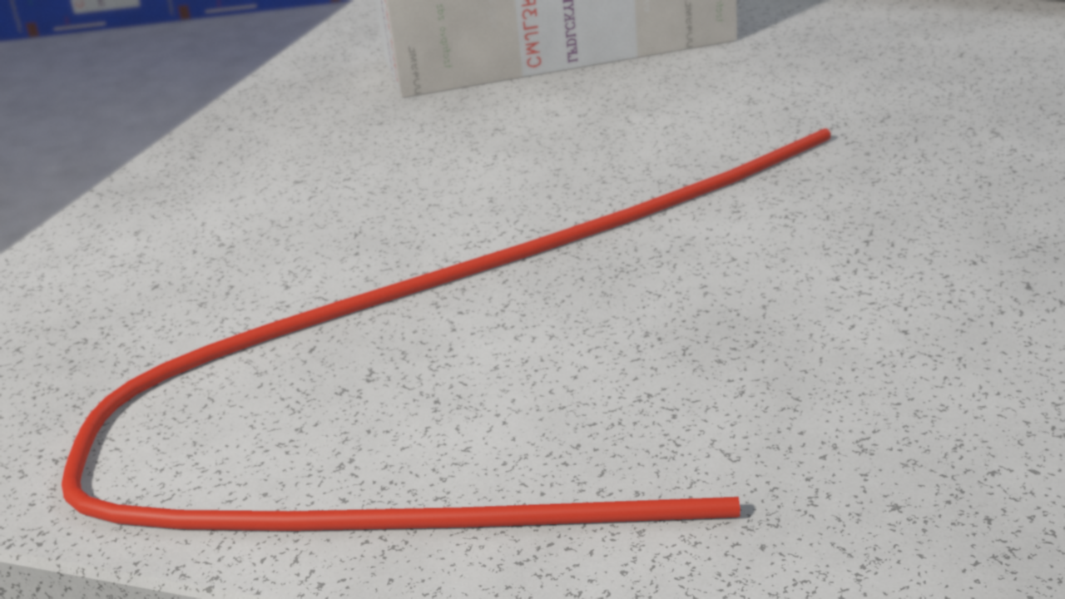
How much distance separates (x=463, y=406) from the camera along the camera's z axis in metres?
0.37

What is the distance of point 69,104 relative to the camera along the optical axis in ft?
8.84

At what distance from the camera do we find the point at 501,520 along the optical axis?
0.32 m

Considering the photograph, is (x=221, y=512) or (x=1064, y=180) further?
(x=1064, y=180)

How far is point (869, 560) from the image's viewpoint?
30.0 centimetres

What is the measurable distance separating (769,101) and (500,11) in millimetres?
124

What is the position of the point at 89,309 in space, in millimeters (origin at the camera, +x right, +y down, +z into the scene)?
(-147, 3, 440)

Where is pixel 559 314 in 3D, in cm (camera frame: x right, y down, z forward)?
(0.8, 0.5, 40.8)

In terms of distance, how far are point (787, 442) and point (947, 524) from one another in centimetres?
4.8

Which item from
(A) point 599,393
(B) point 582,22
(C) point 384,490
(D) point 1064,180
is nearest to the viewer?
(C) point 384,490

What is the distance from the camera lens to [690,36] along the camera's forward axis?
602 mm

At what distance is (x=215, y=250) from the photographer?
469mm

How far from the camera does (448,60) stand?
58.1cm

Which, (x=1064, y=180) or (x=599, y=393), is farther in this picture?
(x=1064, y=180)

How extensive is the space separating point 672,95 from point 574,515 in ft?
0.92

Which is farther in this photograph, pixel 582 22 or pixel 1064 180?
pixel 582 22

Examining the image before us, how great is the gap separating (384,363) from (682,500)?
0.11 m

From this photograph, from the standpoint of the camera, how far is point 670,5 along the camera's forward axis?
0.59 meters

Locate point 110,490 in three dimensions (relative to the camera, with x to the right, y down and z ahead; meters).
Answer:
(-0.112, 0.050, 0.350)

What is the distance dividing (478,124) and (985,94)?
8.06 inches

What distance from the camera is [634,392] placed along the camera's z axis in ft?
1.21

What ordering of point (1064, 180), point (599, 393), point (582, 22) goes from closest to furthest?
point (599, 393)
point (1064, 180)
point (582, 22)

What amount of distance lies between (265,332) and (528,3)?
0.23m
